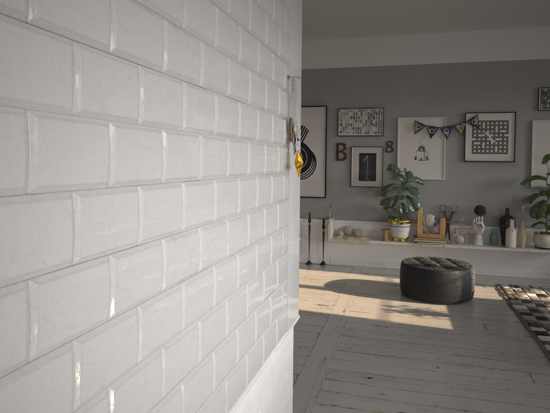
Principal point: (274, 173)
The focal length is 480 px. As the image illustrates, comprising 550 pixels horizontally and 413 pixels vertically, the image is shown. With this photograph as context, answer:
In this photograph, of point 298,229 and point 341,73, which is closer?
point 298,229

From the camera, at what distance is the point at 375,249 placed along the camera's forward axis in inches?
246

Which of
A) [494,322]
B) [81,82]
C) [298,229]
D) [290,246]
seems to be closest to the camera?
[81,82]

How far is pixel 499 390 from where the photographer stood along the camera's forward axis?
288 centimetres

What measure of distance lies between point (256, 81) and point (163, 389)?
1012 millimetres

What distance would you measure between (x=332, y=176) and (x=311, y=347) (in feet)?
10.4

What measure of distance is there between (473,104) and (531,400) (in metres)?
3.93

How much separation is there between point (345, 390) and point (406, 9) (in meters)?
3.89

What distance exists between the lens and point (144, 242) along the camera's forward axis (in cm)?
97

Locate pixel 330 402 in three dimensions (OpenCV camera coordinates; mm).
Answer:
(316, 1299, 2705)

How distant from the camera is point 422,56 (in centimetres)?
603

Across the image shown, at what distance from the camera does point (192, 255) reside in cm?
117

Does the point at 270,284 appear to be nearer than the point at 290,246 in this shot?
Yes

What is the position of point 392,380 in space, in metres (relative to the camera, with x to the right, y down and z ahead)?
(0.74, 1.30, 2.99)

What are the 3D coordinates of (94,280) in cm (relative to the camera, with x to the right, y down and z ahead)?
(-31, 18, 81)

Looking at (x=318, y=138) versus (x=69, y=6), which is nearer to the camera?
(x=69, y=6)

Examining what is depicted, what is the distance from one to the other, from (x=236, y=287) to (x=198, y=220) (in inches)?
14.7

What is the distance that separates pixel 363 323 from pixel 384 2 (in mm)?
3145

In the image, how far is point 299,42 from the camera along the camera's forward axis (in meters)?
2.31

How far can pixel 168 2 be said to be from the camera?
1038mm

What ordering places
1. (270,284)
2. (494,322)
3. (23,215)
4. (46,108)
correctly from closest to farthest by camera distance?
(23,215) < (46,108) < (270,284) < (494,322)

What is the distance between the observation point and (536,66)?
5.69 metres

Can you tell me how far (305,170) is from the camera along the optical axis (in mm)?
6443
